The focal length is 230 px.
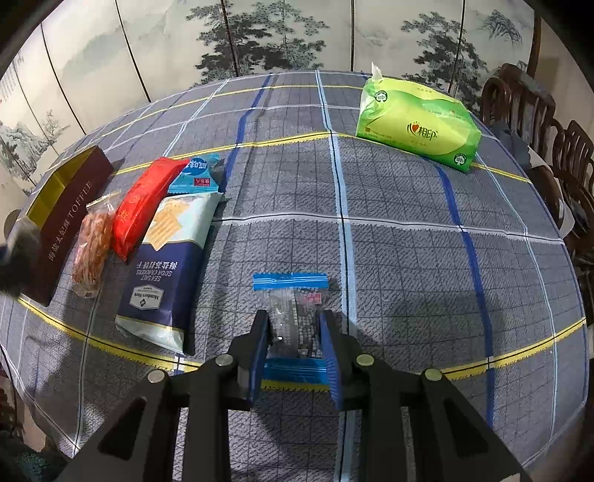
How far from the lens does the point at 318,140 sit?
0.696 feet

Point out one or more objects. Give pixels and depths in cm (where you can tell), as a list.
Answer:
- red packet [143,206]: 16.4 cm
- round tabletop [408,241]: 14.9 cm
- toffee box [67,226]
- blue-zip bag [293,304]: 12.1 cm
- soda cracker pack [169,267]: 13.5 cm
- green tissue pack [418,124]: 17.0 cm

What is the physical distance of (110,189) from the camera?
0.728ft

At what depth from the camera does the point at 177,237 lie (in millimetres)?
147

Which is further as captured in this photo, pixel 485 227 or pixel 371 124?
pixel 371 124

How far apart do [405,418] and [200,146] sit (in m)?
0.319

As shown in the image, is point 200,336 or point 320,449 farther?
point 200,336

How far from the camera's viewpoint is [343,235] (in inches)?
6.06

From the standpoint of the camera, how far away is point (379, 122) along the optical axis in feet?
0.608

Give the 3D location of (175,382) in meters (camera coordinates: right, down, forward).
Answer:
(-0.043, 0.047, 0.067)

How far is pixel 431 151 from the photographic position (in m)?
0.183

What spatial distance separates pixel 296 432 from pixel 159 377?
7.9 centimetres

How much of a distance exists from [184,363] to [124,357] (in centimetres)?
5.5

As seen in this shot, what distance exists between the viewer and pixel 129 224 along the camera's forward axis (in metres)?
0.159

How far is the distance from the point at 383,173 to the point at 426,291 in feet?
0.369

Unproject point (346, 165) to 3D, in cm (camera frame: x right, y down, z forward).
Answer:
(4.9, -8.3, 19.3)

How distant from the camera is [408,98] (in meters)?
0.167

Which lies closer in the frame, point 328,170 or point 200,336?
point 200,336
